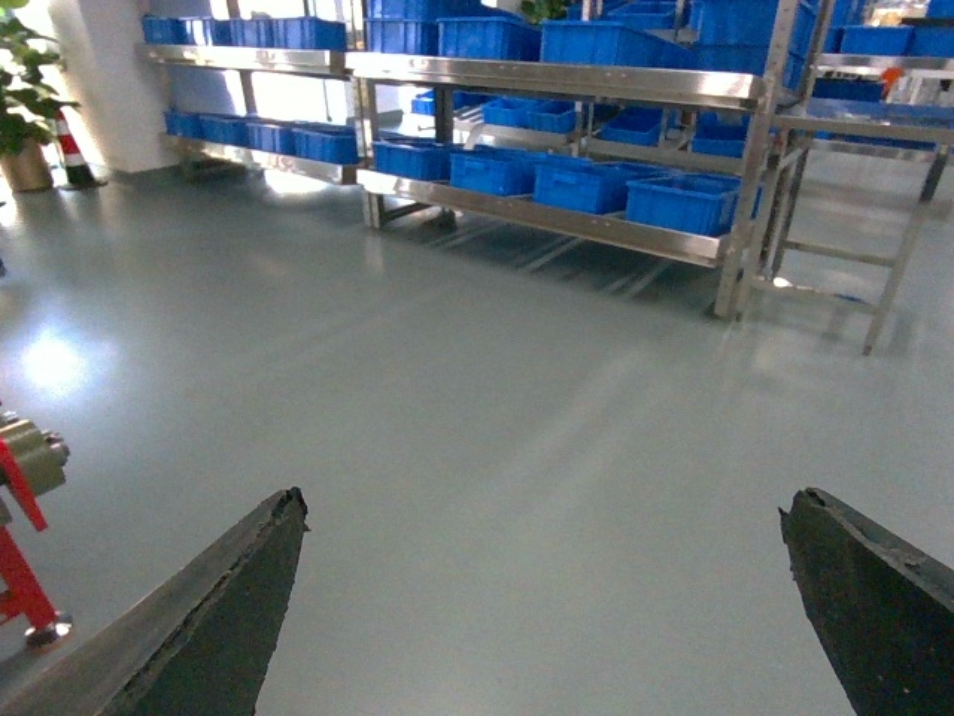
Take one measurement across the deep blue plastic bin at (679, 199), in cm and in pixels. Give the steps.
Real span ≈ 39.2 cm
Endpoints: (629, 191), (732, 209)
Span in the image = √((732 − 629)² + (209 − 191)²) = 105 px
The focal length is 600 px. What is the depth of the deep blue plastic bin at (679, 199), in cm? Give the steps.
Distance = focal length × real span / span in the image = 600 × 39.2 / 105 = 224.0 cm
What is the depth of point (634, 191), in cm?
230.0
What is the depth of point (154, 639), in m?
0.07
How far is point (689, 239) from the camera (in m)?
2.23
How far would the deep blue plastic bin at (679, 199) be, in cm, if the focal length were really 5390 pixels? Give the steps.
Distance = focal length × real span / span in the image = 5390 × 39.2 / 105 = 2012.3 cm
